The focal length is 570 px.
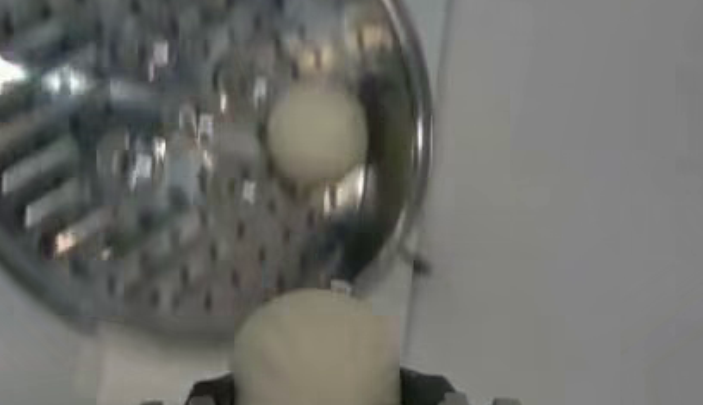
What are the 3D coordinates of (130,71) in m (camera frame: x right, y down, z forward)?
(-0.143, -0.084, 0.361)

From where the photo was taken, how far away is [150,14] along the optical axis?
1.236 ft

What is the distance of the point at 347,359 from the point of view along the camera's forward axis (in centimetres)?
22.2

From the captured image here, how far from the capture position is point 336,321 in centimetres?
22.9

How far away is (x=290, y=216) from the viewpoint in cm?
40.6

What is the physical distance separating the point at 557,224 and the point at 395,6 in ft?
0.821

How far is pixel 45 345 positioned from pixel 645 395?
0.469 metres

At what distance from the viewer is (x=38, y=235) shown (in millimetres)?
313

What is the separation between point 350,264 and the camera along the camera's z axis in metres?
0.384

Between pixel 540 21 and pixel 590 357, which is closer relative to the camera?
pixel 590 357

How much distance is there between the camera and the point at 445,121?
2.291ft

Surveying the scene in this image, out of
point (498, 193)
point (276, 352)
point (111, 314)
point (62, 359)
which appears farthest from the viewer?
point (498, 193)

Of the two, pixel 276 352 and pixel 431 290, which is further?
pixel 431 290

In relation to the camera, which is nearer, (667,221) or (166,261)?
(166,261)

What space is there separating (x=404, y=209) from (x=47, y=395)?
0.316 m

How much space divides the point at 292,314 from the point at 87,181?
18.3 cm

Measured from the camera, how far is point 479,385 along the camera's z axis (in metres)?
0.522

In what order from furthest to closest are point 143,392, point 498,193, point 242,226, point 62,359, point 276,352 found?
point 498,193 → point 62,359 → point 242,226 → point 143,392 → point 276,352

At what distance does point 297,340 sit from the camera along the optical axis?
0.223 metres

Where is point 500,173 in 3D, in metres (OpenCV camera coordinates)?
(0.150, -0.028, 0.603)

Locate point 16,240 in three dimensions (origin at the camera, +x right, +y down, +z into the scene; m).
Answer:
(-0.191, 0.021, 0.304)

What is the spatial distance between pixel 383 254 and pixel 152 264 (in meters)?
0.147

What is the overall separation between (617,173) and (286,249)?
291mm
